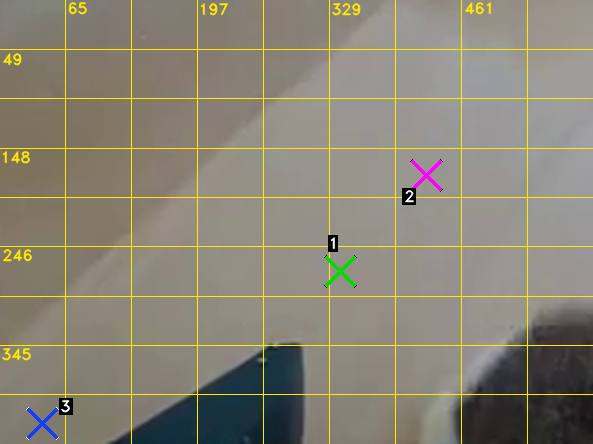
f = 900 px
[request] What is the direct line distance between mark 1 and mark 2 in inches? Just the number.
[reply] 1.1
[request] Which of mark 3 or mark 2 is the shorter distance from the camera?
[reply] mark 3
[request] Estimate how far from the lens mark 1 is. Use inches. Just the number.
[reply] 5.8
